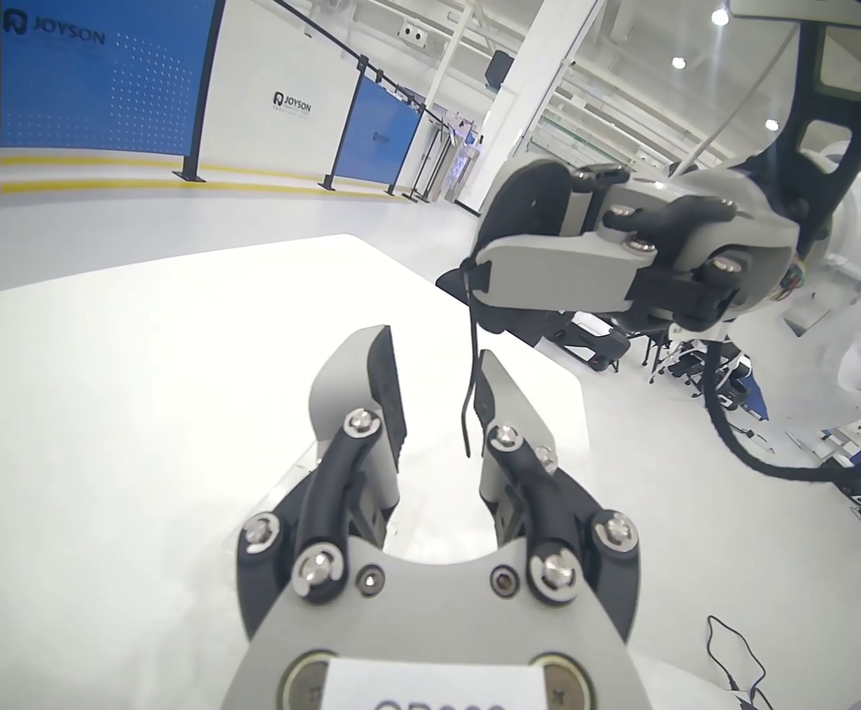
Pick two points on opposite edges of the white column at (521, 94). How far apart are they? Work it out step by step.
Real size ≈ 66.4 cm
Opposite edges: (502, 84), (544, 107)
Apparent size = √((544 - 502)² + (107 - 84)²) = 48 px
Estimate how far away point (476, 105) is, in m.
4.719
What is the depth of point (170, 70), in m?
1.528
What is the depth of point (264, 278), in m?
0.421
